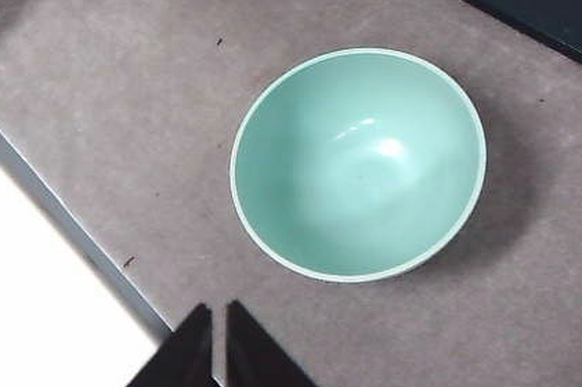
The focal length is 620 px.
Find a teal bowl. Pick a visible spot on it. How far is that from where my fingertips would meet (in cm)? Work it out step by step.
Where the fingertips would meet: at (220, 323), depth ≈ 12.3 cm
Teal bowl: at (358, 162), depth ≈ 34.7 cm
Forward = object depth − fingertip depth = 34.7 − 12.3 = 22.4 cm
Right of the fingertips ≈ 7.9 cm
Down from the fingertips ≈ -3.6 cm
Straight-line distance = √(forward² + right² + down²) = √(22.4² + 7.9² + (-3.6)²) = 24.0 cm
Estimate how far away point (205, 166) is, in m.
0.386
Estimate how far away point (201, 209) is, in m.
0.377
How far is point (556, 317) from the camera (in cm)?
28.9
